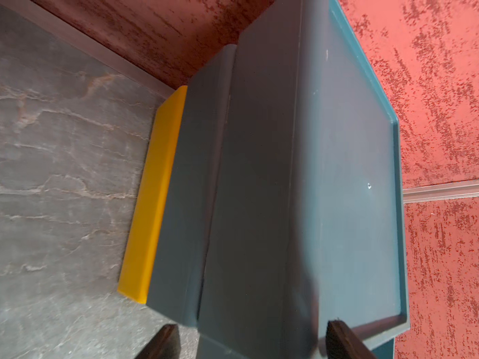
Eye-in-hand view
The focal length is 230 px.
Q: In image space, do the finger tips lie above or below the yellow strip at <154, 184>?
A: In the image, the finger tips are below the yellow strip at <154, 184>.
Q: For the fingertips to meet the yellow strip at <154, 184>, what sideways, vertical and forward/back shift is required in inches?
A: Shift 3.8 in to the left, 0.1 in up and 5.8 in forward.
